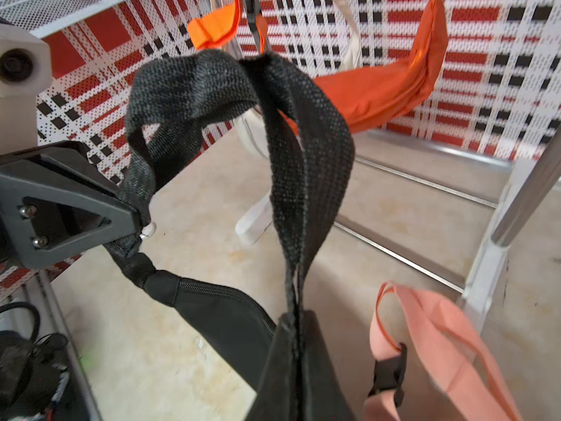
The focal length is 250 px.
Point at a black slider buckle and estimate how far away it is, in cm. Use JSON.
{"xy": [390, 369], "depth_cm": 27.1}
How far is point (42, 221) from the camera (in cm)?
16.2
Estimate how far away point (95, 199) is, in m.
0.158
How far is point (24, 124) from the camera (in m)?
0.171
